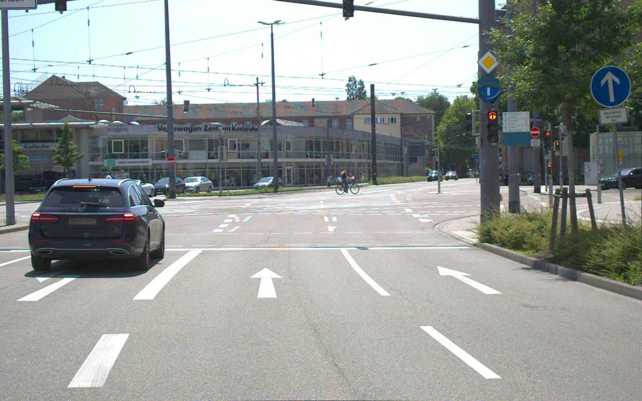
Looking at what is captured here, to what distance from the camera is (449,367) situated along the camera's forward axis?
9.29 meters

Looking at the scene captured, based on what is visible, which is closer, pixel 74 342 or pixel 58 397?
pixel 58 397

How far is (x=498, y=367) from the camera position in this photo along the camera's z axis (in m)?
9.31

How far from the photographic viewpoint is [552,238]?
75.1 ft

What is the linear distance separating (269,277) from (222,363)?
808 centimetres

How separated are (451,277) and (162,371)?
9.23 meters

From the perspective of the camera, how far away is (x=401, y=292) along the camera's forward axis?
50.2 feet

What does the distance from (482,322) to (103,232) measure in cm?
759

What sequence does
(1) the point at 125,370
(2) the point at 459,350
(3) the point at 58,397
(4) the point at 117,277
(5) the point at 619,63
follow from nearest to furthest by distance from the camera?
1. (3) the point at 58,397
2. (1) the point at 125,370
3. (2) the point at 459,350
4. (4) the point at 117,277
5. (5) the point at 619,63

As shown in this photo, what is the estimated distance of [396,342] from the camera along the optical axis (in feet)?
35.1

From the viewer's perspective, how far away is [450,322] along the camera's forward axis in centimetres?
1204

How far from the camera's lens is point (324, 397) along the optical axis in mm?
8013

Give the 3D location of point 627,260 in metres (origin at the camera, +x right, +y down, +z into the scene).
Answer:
(4.24, 0.87, 15.76)

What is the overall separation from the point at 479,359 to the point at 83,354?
3.39 meters

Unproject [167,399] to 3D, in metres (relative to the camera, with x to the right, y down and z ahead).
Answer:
(-1.05, 1.40, 7.96)

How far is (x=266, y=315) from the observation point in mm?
12664

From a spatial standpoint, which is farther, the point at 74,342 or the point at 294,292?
the point at 294,292

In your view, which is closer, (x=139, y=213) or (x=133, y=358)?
(x=133, y=358)

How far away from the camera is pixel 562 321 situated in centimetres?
1204

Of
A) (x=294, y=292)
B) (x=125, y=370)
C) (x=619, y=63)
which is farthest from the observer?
(x=619, y=63)

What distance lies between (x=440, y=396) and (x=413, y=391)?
0.97ft

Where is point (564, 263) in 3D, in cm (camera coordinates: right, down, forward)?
(411, 111, 1916)

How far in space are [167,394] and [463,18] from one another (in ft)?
71.2
